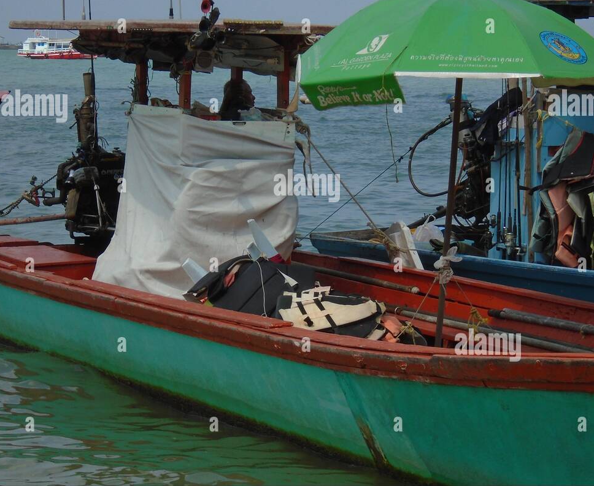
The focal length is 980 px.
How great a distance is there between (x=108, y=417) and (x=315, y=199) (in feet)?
34.5

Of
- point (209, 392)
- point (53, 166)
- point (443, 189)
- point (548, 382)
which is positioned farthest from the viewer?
point (53, 166)

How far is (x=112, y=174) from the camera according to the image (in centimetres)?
881

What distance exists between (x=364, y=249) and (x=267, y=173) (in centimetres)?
217

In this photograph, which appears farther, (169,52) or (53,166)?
(53,166)

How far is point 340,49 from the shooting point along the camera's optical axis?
528 cm

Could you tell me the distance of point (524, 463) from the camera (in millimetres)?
5011

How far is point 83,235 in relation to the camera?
38.6 ft

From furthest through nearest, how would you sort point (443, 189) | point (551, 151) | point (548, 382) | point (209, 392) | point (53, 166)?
point (53, 166) → point (443, 189) → point (551, 151) → point (209, 392) → point (548, 382)

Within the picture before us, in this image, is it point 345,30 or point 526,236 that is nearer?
point 345,30

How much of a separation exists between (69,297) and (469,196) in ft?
13.8

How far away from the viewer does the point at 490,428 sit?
16.6 ft

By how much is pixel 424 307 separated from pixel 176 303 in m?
1.92

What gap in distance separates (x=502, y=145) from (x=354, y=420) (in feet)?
13.4

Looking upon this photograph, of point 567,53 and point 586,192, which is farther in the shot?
point 586,192

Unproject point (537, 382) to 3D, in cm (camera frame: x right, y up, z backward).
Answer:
(118, -68, -481)

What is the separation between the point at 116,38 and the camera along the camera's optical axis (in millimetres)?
7476

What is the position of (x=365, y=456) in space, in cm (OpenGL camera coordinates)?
(40, -124, -571)

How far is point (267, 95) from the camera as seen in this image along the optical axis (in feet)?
152

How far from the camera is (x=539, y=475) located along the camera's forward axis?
197 inches

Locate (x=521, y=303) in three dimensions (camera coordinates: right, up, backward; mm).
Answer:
(1579, -422, -6878)

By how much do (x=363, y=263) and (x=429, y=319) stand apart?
1.33 m

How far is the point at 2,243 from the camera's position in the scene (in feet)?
29.2
